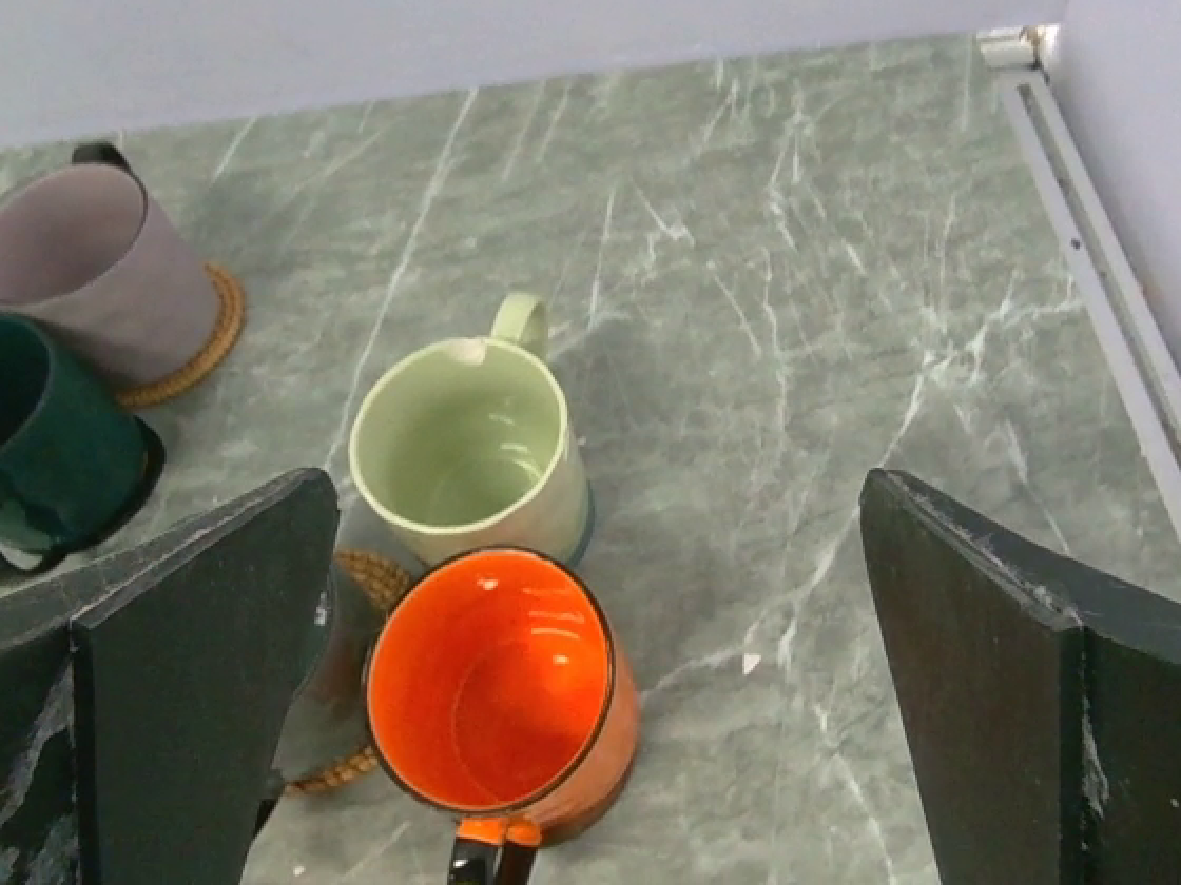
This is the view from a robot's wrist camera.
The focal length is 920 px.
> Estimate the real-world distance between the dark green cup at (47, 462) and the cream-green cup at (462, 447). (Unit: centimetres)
Roughly 18.4 centimetres
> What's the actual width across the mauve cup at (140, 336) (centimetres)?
Roughly 7.4 centimetres
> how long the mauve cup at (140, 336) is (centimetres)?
Roughly 11.6 centimetres
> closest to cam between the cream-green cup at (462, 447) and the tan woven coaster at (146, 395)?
The cream-green cup
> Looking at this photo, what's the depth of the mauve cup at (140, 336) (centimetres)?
Roughly 45.8 centimetres
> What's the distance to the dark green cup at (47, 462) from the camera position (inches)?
Roughly 16.0 inches
